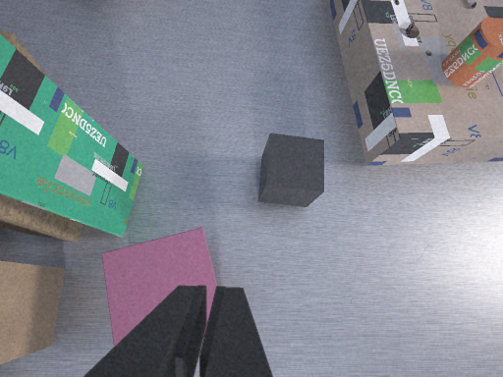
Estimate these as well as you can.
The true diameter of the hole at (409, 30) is 0.018 meters.
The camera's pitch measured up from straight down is 20°.
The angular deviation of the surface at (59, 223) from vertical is 0°.
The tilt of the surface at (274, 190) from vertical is 1°.
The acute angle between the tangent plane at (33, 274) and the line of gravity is 0°.
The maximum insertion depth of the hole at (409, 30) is 0.008 meters.
